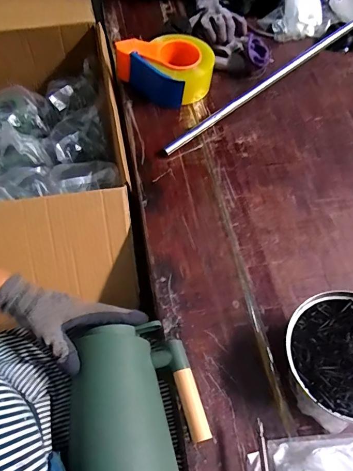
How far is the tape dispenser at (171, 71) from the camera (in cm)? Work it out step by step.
Edges: (116, 69), (213, 69)
Real size ~ 18.1 cm
Apparent size = 213 - 116 = 97 px
Focal length ~ 350 px
Depth = focal length * real size / apparent size = 350 * 18.1 / 97 = 65.3 cm
